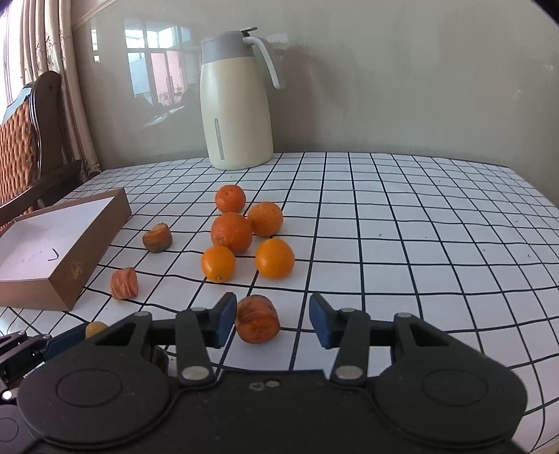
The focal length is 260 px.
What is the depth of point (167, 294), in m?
0.224
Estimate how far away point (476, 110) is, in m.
0.404
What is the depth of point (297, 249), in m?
0.262
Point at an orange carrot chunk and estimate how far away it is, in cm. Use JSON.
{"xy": [258, 323], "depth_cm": 16.1}
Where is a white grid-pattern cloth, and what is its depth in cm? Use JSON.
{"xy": [419, 244], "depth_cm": 24.4}
